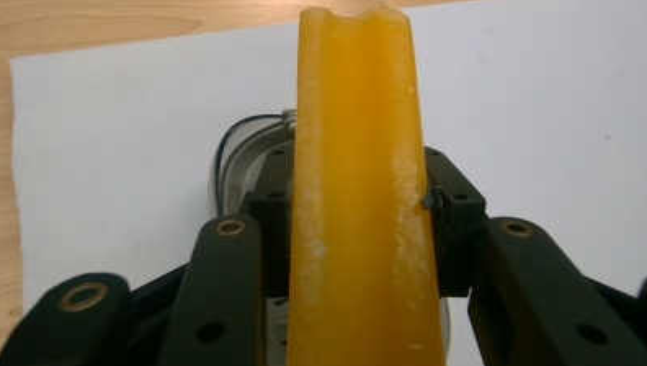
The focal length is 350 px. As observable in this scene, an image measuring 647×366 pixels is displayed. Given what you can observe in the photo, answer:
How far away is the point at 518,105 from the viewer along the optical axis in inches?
9.55

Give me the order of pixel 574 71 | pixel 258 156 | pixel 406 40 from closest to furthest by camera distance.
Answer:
1. pixel 406 40
2. pixel 258 156
3. pixel 574 71

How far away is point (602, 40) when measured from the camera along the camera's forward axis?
28.0 centimetres

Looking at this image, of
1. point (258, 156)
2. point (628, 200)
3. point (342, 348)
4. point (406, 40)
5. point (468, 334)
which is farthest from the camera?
point (628, 200)

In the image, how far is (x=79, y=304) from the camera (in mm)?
57

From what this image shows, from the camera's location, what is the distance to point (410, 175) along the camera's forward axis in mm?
85

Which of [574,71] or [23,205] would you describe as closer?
[23,205]

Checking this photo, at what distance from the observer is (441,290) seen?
8.7cm

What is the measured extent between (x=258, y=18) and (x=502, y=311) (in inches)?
9.30

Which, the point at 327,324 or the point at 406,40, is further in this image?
the point at 406,40

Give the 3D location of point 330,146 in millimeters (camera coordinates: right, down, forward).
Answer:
(2, -9, 87)

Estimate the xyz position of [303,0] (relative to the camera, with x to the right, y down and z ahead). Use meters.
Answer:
(-0.015, -0.132, 0.254)

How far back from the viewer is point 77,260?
166 millimetres

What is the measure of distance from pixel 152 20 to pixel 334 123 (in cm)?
20.3

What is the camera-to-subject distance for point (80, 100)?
0.192 meters

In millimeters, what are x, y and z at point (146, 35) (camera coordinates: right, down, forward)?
(-113, -95, 225)

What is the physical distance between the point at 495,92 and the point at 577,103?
0.066 meters

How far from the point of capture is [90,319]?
55 mm

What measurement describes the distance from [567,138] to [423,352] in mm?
233

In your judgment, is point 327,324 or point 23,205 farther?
point 23,205

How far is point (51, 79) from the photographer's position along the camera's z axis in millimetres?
194

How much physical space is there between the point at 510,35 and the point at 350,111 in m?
0.240
